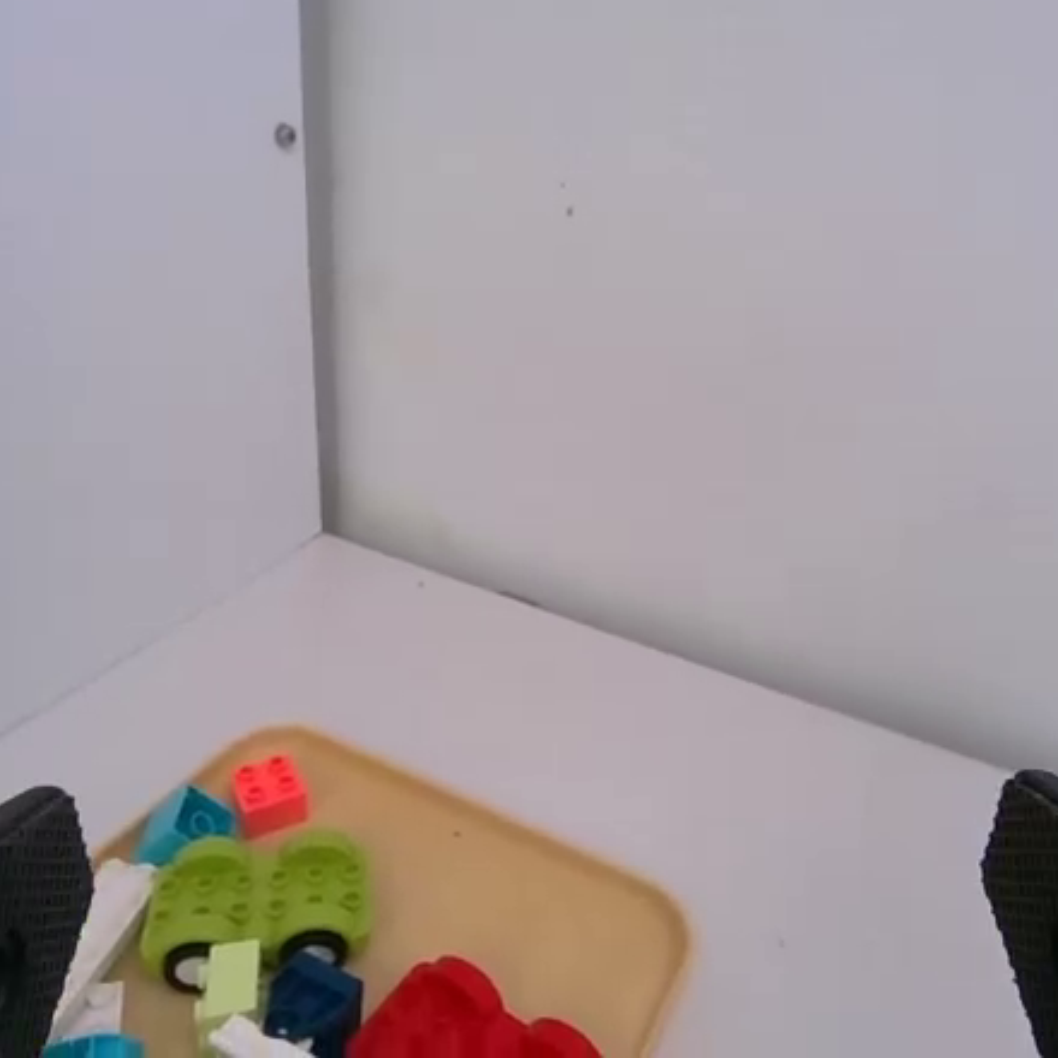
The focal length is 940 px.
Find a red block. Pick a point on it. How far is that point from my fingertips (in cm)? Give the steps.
Where the fingertips would meet: pixel (540, 830), depth ~ 9.5 cm
Red block: pixel (265, 787), depth ~ 48.0 cm
Ahead = object depth - fingertip depth = 48.0 - 9.5 = 38.5 cm
Right of the fingertips ~ -13.9 cm
Down from the fingertips ~ 11.8 cm
Distance = sqrt(ahead**2 + right**2 + down**2) = sqrt(38.5**2 + (-13.9)**2 + 11.8**2) = 42.6 cm
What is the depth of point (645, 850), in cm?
48.8
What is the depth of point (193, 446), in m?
0.615
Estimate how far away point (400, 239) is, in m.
0.672
